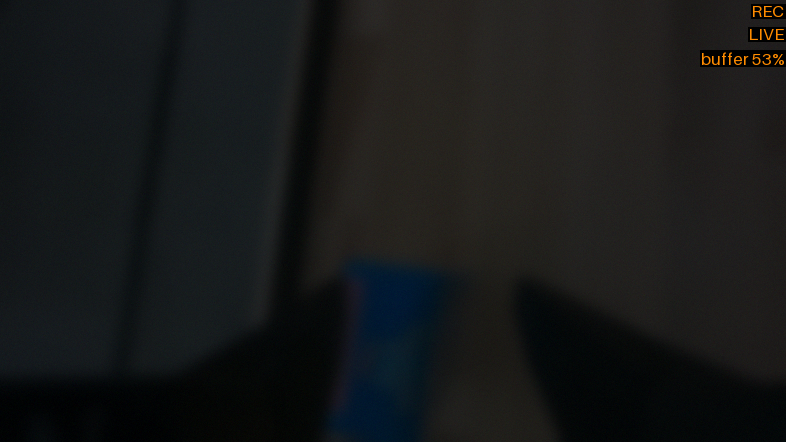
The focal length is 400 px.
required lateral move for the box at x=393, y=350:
left
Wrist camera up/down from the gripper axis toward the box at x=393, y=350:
down
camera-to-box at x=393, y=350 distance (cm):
14.7
